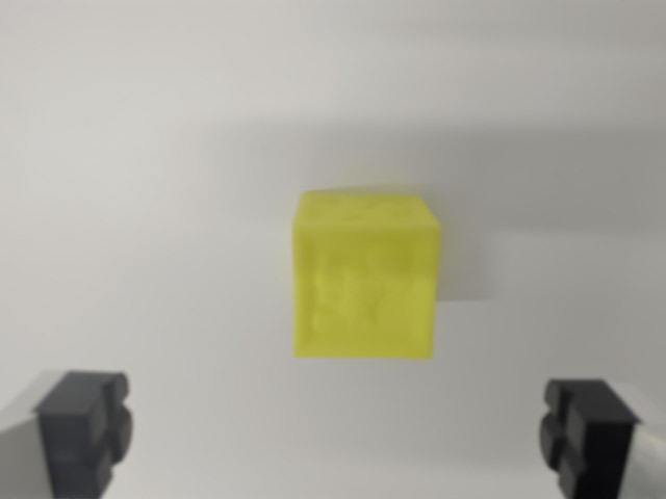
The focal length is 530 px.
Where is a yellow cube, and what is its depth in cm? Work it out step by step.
Pixel: (364, 276)
Edges: (293, 272), (438, 275)
Apparent span = √((438 - 293)² + (275 - 272)²) = 145 px
Physical span ≈ 5.3 cm
Distance from the camera = focal length × physical span / apparent span = 530 × 5.3 / 145 = 19.4 cm
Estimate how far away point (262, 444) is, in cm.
27.6
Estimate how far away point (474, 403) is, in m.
0.267
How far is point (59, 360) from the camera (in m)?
0.263
